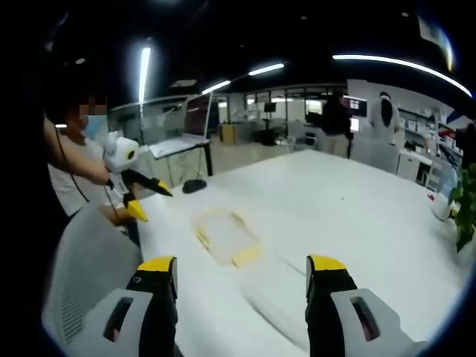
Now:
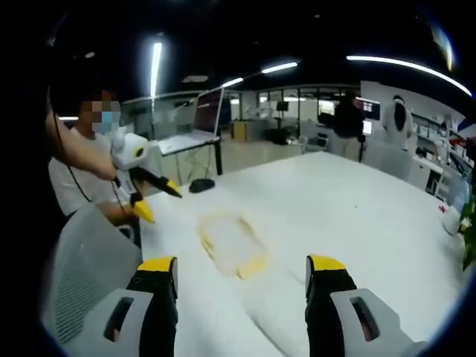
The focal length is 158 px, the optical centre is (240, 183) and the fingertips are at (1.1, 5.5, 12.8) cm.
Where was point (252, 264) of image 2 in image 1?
[246, 254]
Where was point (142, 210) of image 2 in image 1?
[135, 210]
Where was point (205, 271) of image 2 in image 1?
[202, 261]
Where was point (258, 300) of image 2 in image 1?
[254, 286]
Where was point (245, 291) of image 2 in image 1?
[241, 278]
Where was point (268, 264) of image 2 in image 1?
[261, 253]
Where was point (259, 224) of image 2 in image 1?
[252, 219]
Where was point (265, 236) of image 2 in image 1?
[258, 229]
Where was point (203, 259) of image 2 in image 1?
[199, 251]
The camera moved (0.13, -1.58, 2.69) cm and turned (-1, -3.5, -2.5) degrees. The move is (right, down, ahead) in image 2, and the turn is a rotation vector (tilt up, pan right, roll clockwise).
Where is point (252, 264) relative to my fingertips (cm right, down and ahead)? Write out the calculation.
Same point in image 1: (246, 254)
Lens distortion: too large to triangulate
Estimated depth ~ 27.4 cm
Right of the camera ~ 2.1 cm
Down from the camera ~ 15.6 cm
Offset = (right, down, depth) - fingertips = (2.1, 15.6, 27.4) - (1.1, 5.5, 12.8) = (1.0, 10.1, 14.6) cm
Is that point where the fingertips would close? no
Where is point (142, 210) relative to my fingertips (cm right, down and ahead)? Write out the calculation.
Same point in image 1: (135, 210)
Lens distortion: too large to triangulate
Estimated depth ~ 25.5 cm
Right of the camera ~ -18.8 cm
Down from the camera ~ 5.2 cm
Offset = (right, down, depth) - fingertips = (-18.8, 5.2, 25.5) - (1.1, 5.5, 12.8) = (-19.9, -0.3, 12.7) cm
Is that point where the fingertips would close? no
